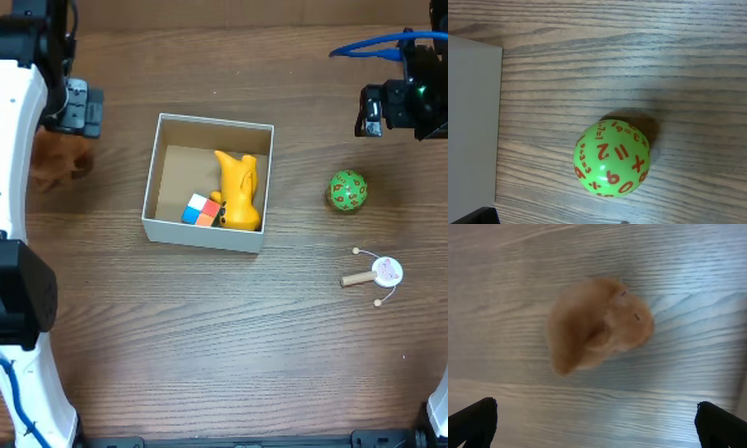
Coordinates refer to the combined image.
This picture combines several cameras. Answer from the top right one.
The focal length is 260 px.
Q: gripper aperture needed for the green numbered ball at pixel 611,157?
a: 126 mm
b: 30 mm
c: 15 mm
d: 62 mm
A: d
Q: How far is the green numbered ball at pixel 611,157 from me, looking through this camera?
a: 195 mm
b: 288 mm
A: a
